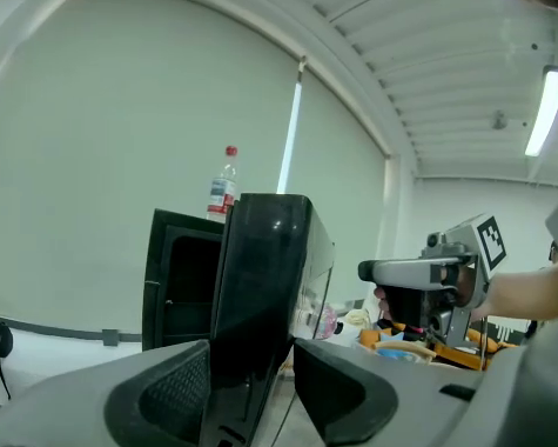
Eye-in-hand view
Which is the more distant of the surface at [227, 289] and the surface at [98, 215]?
Answer: The surface at [98, 215].
Work out how far the surface at [401, 314] is from the camera's viewpoint. Roughly is fine.
Answer: 20 cm.
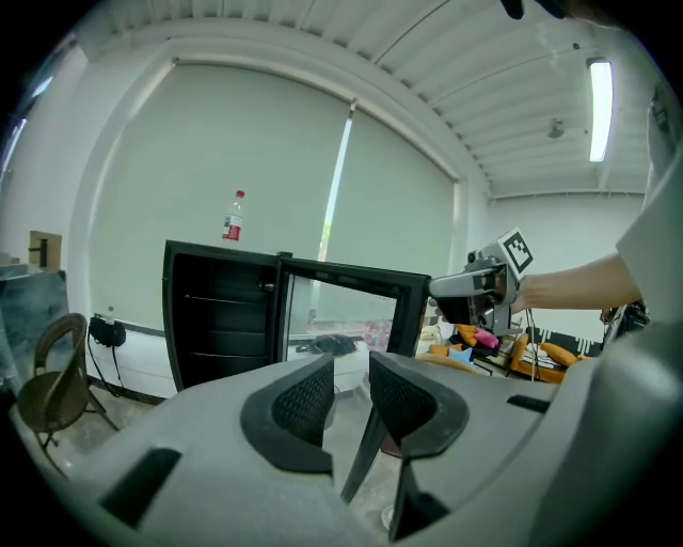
Which is the more distant of the surface at [218, 180] and the surface at [438, 205]?
Answer: The surface at [438, 205].
Work out how far the surface at [243, 282] is from the camera's viewpoint. Roughly is fine.
Answer: 69 cm.
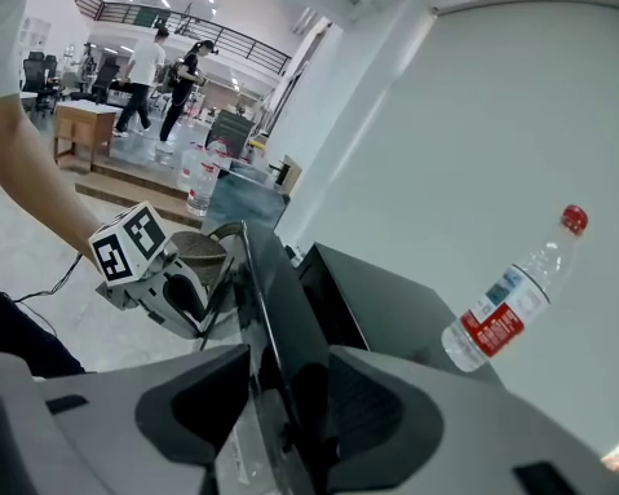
Which is the more distant of the surface at [145, 288] and the surface at [141, 154]?
Answer: The surface at [141, 154].
Work out how far the surface at [124, 164] is from the camera's viewpoint. Roughly is fine.
Answer: 157 cm.
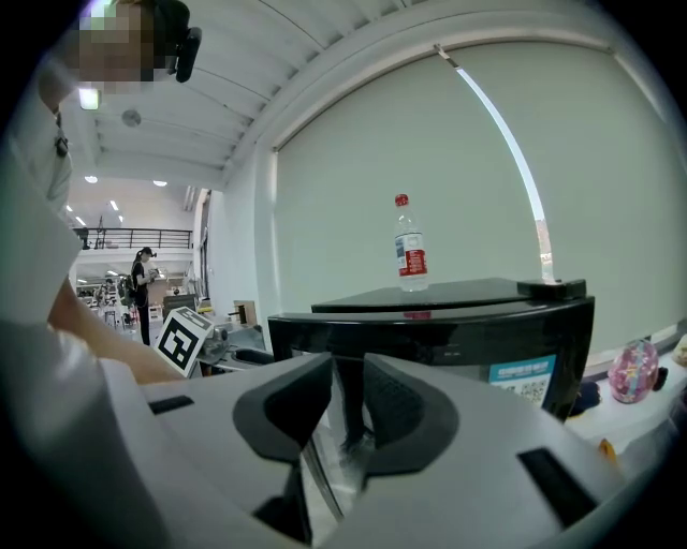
Which is the more distant of the surface at [210, 252] and the surface at [243, 248]?
Answer: The surface at [210, 252].
Work out how far the surface at [251, 295] is from the camera's viewpoint. Roughly is fine.
Answer: 133 cm.
